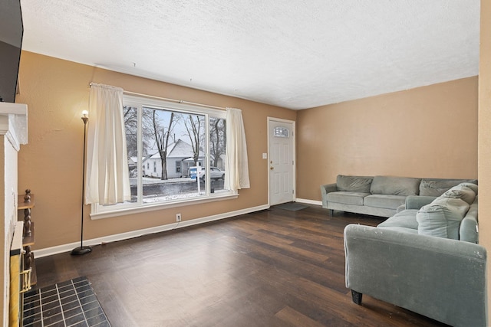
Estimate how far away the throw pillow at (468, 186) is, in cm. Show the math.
Endpoints: (458, 184), (477, 194)
Physical size ≈ 25.1 cm
Apparent size = √((477 - 458)² + (194 - 184)²) = 21 px
Focal length ≈ 230 px
Distance = focal length · physical size / apparent size = 230 · 25.1 / 21 = 274.9 cm
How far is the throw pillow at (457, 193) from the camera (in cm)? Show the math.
Endpoints: (444, 192), (474, 200)
Physical size ≈ 29.4 cm
Apparent size = √((474 - 444)² + (200 - 192)²) = 31 px
Distance = focal length · physical size / apparent size = 230 · 29.4 / 31 = 218.1 cm
